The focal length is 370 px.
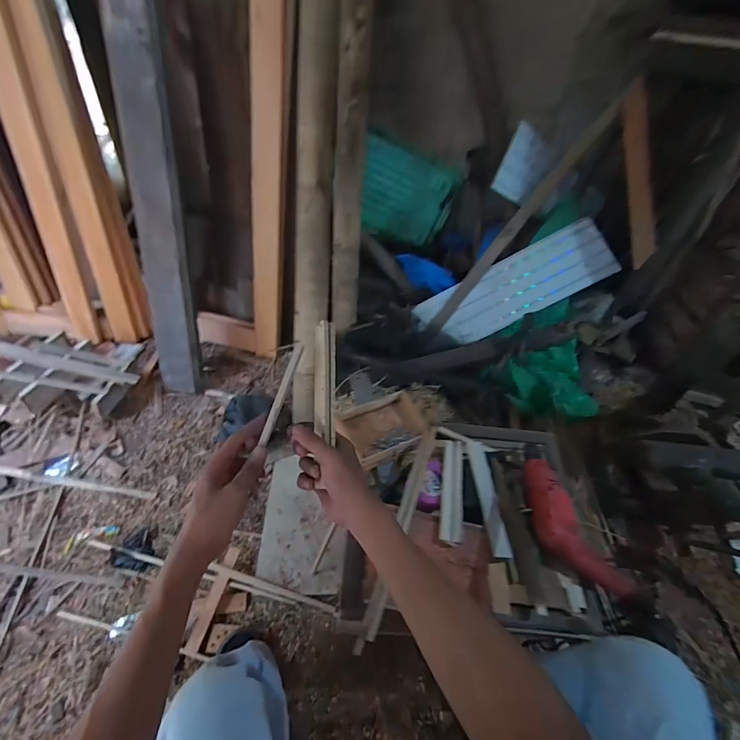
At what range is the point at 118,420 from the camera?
108.4 cm

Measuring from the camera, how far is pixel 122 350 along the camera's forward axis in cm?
126.8

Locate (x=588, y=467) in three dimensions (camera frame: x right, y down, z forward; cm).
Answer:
(60.8, 27.0, 101.6)

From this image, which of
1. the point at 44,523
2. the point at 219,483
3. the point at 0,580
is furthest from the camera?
the point at 44,523

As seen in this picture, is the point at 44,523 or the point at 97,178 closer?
the point at 44,523

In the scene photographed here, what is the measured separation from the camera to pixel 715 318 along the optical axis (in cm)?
80.3

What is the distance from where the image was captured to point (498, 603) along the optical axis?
537mm

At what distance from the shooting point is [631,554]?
0.960 metres

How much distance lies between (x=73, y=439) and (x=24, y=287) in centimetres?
60.0

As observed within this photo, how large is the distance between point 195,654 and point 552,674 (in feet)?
2.188

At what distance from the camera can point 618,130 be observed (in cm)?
101.3

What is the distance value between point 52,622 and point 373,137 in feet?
5.494

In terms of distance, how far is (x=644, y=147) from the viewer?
37.87 inches

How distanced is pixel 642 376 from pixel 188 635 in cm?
154.8

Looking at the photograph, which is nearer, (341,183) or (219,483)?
(219,483)

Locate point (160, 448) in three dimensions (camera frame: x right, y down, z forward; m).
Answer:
(-0.591, 0.221, 1.032)

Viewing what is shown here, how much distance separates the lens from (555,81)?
3.766 ft

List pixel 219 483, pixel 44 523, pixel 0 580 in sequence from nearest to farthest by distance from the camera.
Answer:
pixel 219 483, pixel 0 580, pixel 44 523

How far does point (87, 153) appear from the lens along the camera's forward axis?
3.321ft

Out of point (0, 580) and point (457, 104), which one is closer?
point (0, 580)

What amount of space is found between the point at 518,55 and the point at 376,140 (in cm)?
51.8

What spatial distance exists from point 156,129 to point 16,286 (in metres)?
0.780

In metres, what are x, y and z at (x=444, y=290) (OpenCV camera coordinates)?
(0.269, -0.287, 1.315)
